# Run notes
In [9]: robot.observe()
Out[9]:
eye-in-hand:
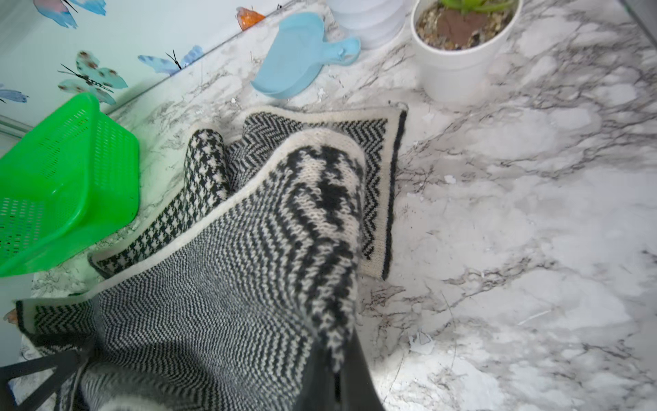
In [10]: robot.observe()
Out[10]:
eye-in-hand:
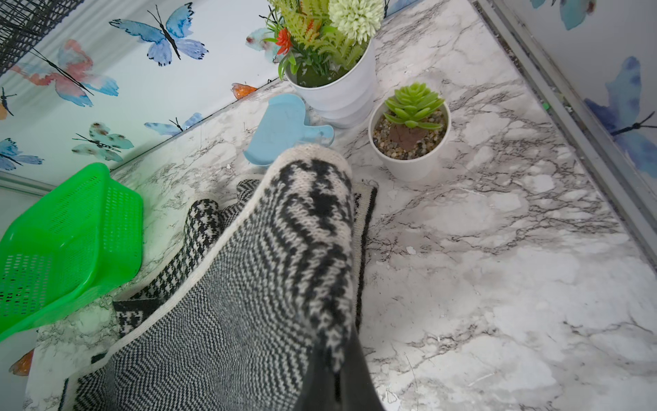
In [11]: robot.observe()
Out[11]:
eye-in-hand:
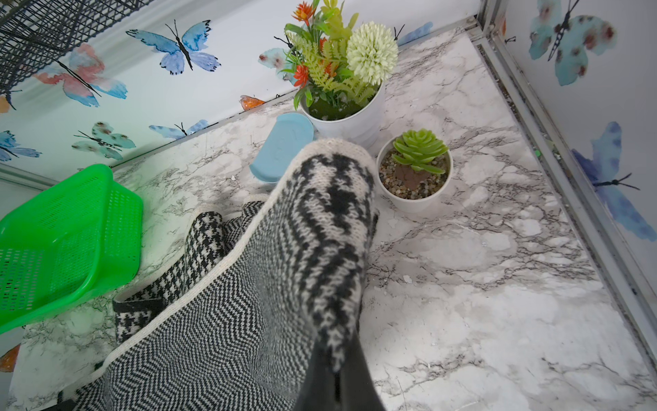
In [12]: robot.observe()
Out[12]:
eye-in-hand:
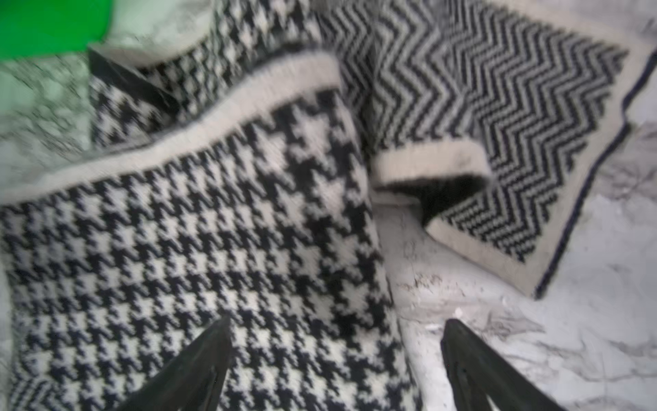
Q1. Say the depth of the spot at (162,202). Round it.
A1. 0.17 m.

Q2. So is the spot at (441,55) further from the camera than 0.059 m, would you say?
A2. Yep.

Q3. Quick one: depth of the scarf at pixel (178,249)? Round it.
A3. 0.17 m.

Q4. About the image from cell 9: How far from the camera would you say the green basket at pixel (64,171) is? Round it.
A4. 0.53 m.

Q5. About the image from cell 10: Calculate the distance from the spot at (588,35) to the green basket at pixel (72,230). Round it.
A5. 1.07 m.

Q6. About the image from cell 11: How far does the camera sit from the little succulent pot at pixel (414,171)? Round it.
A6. 0.29 m.

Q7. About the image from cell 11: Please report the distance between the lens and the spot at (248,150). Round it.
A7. 0.50 m.

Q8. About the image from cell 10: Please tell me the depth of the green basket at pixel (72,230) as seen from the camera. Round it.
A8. 0.59 m.

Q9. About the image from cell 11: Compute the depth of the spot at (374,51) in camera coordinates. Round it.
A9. 0.26 m.

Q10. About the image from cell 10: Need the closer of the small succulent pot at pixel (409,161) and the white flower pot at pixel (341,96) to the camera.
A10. The small succulent pot.

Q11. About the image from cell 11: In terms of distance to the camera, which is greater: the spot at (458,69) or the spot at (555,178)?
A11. The spot at (458,69).

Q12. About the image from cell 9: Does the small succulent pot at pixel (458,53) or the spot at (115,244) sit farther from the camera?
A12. The spot at (115,244).

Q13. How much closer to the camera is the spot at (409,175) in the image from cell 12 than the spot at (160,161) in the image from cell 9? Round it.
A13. 0.33 m.

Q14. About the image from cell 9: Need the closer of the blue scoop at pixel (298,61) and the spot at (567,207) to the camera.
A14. The spot at (567,207).

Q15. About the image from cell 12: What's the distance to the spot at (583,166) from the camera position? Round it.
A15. 0.18 m.

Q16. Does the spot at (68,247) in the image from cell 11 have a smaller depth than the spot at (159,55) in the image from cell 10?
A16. Nope.

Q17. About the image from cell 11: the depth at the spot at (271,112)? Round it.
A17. 0.52 m.

